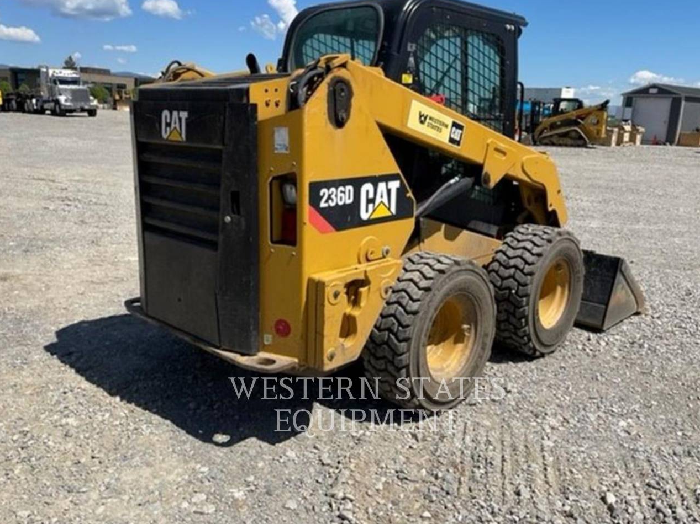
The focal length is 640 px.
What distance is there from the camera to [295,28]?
4539 mm

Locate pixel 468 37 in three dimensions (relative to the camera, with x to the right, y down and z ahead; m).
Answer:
(0.79, -1.51, 4.30)

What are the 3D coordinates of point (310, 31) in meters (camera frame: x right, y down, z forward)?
(-0.28, -1.60, 4.45)

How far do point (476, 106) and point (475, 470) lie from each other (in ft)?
8.16

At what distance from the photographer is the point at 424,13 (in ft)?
12.6

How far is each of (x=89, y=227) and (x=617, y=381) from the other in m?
7.00

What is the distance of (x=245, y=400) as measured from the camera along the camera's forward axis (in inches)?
155

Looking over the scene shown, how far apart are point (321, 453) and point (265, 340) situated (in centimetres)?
67

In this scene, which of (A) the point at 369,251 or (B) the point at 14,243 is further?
(B) the point at 14,243

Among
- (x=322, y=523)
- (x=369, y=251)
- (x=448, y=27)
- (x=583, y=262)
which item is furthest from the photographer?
(x=583, y=262)

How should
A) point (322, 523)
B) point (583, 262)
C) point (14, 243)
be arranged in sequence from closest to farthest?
1. point (322, 523)
2. point (583, 262)
3. point (14, 243)

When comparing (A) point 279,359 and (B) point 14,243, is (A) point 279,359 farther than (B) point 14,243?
No

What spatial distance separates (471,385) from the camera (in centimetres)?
403

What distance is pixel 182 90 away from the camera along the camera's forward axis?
3436 mm

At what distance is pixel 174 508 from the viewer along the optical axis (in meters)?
2.94

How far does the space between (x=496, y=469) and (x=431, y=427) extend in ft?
1.66

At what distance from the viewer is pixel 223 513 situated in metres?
2.93

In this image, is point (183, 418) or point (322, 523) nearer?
point (322, 523)

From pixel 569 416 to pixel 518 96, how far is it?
2.44 meters

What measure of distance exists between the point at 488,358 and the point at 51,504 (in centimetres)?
276

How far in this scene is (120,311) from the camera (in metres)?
5.48

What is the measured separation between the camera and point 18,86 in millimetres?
48209

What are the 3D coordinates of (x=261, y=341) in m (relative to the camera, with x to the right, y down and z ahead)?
(-0.47, 0.42, 3.40)
